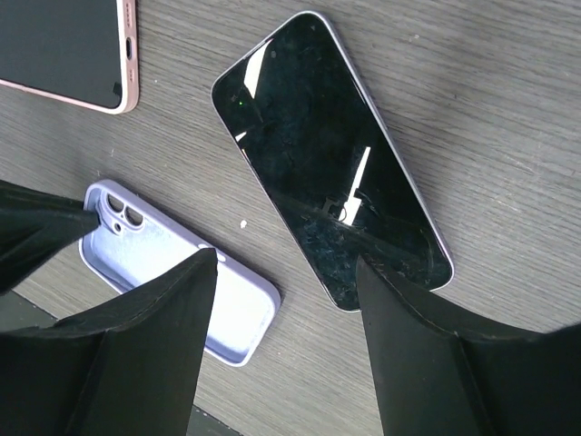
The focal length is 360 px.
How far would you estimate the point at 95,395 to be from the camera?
6.1 cm

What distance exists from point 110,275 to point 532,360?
0.914ft

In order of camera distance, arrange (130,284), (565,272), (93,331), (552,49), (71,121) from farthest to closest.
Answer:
1. (130,284)
2. (71,121)
3. (565,272)
4. (552,49)
5. (93,331)

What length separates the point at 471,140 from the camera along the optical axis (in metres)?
0.155

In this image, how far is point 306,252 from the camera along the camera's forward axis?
0.197 m

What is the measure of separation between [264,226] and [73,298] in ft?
0.702

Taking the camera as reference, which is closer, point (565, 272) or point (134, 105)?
point (565, 272)

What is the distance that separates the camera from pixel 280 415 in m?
0.269

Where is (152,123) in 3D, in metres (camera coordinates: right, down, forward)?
(-0.084, -0.056, 0.213)

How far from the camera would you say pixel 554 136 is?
5.67 inches

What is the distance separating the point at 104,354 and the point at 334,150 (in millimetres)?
132

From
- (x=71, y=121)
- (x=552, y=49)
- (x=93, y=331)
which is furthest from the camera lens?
(x=71, y=121)

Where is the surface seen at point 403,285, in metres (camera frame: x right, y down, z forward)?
(0.033, 0.020, 0.104)

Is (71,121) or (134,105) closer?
(134,105)

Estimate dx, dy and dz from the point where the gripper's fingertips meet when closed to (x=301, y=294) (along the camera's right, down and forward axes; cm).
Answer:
(0.9, 2.9, 7.0)

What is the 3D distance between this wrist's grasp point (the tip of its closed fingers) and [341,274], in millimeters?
56

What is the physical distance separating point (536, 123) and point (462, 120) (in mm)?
28

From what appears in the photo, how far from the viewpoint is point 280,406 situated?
0.870 feet

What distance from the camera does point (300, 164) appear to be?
178 mm

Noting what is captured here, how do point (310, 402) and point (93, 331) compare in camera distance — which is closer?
point (93, 331)

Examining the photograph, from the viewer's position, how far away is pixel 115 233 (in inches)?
10.10

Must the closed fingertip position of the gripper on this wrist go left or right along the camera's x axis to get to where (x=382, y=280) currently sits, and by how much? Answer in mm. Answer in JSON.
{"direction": "right", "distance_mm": 31}

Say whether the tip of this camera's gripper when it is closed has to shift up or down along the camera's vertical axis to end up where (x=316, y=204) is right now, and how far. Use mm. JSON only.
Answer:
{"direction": "up", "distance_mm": 25}

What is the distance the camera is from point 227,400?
0.936 ft

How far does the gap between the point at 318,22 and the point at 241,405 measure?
0.891ft

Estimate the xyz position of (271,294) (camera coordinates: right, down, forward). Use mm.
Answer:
(-12, 47, 218)

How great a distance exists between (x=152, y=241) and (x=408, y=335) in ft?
0.670
